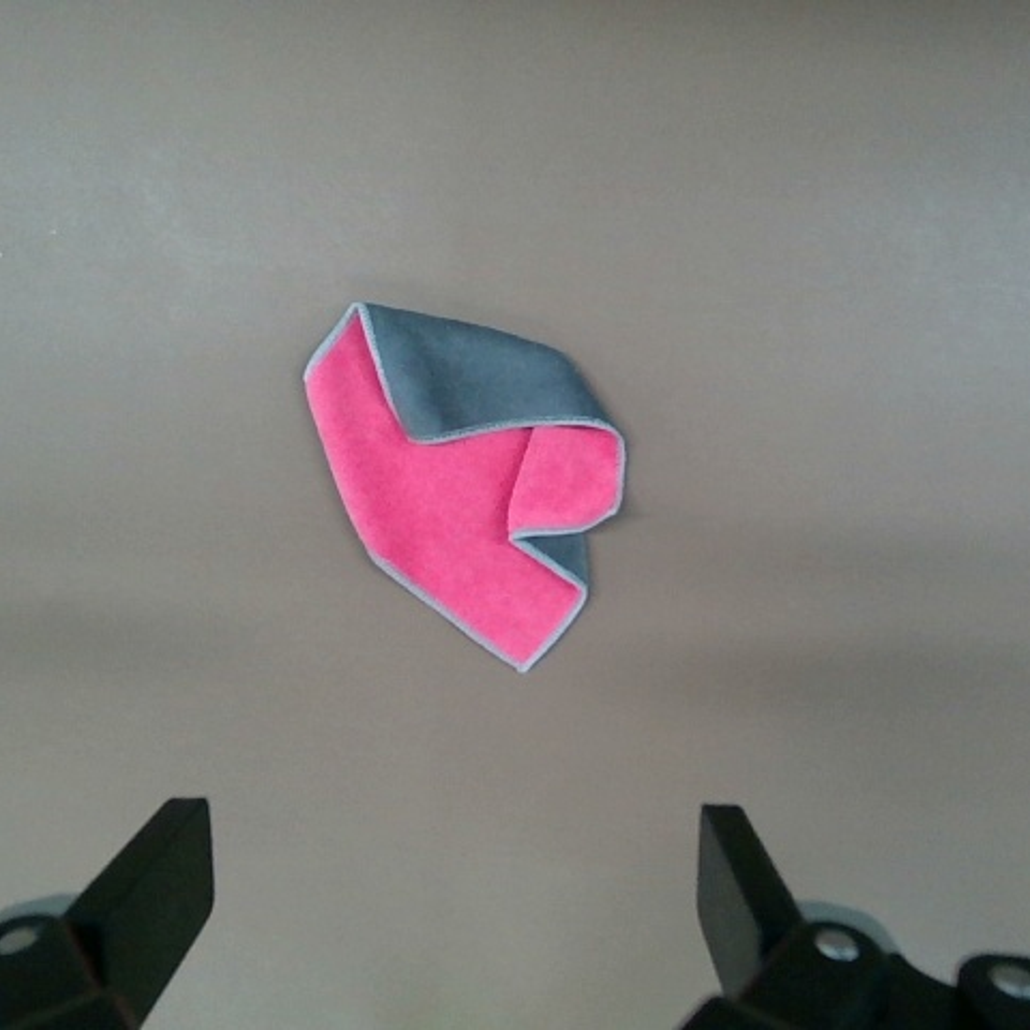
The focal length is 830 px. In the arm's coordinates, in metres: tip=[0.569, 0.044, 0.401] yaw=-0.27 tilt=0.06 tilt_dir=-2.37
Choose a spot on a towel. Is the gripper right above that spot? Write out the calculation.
Towel: at (477, 455)
Where the gripper would land: (514, 509)
Offset right in the image ≈ -0.025 m
Offset up in the image ≈ 0.034 m
Image right, in the arm's axes = (cos(yaw), sin(yaw)) = (cos(-0.27), sin(-0.27)) = (0.964, -0.267)
Image up, in the arm's axes = (-sin(yaw), cos(yaw)) = (0.267, 0.964)
Move = offset right × image right + offset up × image up = -0.025 × (0.964, -0.267) + 0.034 × (0.267, 0.964) = (-0.015, 0.039) m
New position = tip + move = (0.569, 0.044) + (-0.015, 0.039) = (0.554, 0.083) m
Distance to move = √((-0.015)² + 0.039²) = 0.042 m
Lined up (within 0.02 m)? 0.042 ≥ 0.02, so no
